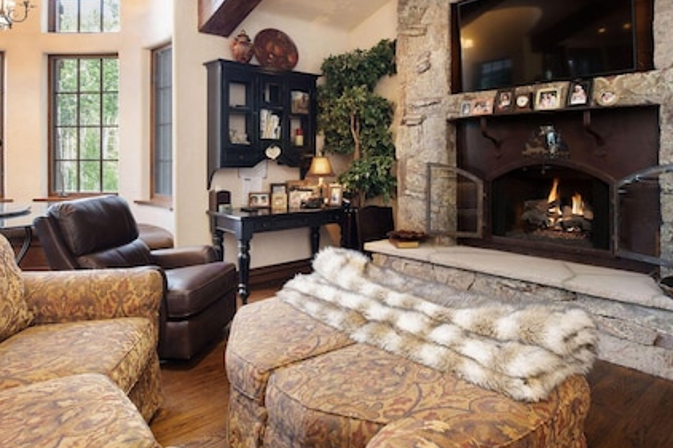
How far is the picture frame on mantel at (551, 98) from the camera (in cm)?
326.6
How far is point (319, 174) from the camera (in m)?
4.297
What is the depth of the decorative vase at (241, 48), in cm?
407.6
